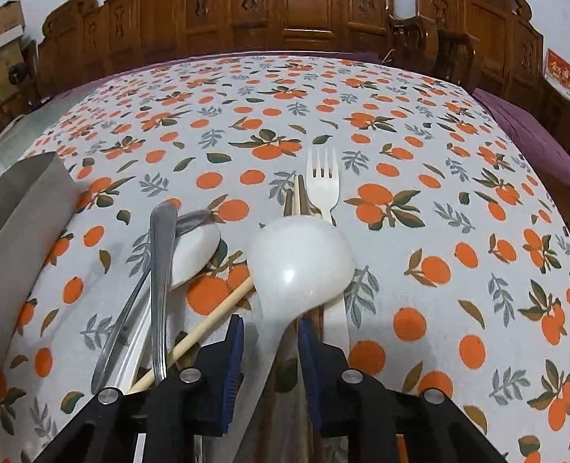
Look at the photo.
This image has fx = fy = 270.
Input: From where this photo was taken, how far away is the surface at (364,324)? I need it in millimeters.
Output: 134 mm
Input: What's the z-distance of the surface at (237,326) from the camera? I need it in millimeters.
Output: 106 mm
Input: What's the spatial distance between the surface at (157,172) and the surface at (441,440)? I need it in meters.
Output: 0.261 m
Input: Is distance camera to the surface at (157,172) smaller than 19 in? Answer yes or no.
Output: Yes
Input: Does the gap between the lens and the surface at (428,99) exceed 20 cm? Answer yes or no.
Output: Yes
